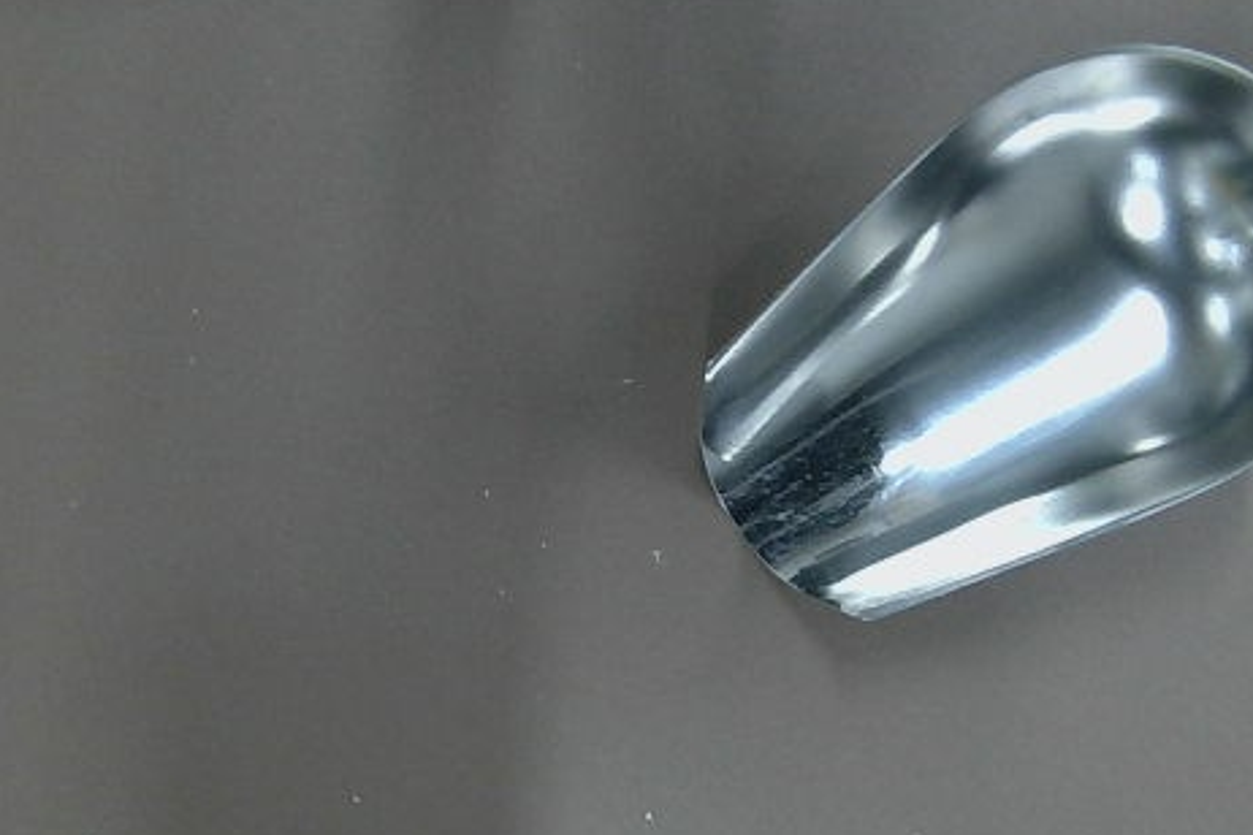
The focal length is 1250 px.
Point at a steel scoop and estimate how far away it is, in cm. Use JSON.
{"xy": [1042, 342], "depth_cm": 28.3}
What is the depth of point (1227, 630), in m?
0.305
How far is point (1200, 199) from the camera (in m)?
0.277
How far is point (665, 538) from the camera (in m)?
0.302
